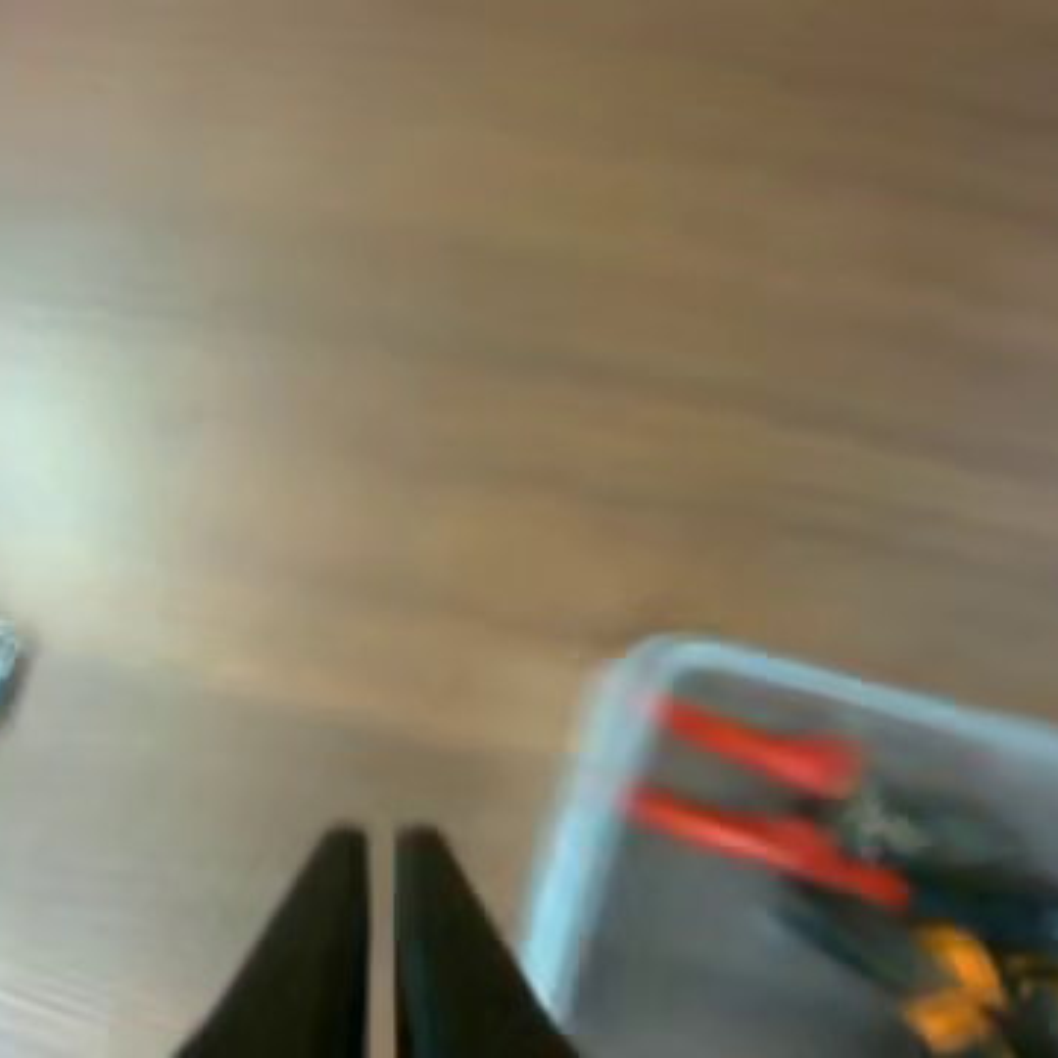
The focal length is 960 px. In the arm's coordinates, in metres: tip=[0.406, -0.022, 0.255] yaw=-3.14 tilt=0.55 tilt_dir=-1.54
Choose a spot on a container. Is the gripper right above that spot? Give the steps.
Container: pixel (668, 968)
Going straight down, the gripper lands at: (402, 685)
Error right in the image ~ 0.100 m
Error up in the image ~ -0.102 m
Image right, in the arm's axes = (cos(yaw), sin(yaw)) = (cos(-3.14), sin(-3.14)) = (-1.000, -0.002)
Image up, in the arm's axes = (-sin(yaw), cos(yaw)) = (0.002, -1.000)
Move = error right * image right + error up * image up = 0.100 * (-1.000, -0.002) + (-0.102) * (0.002, -1.000) = (-0.100, 0.102) m
Target = tip + move = (0.406, -0.022) + (-0.100, 0.102) = (0.306, 0.080) m
Length of the move = sqrt((-0.100)**2 + 0.102**2) = 0.143 m
Lined up (within 0.02 m)? 0.143 >= 0.02, so no
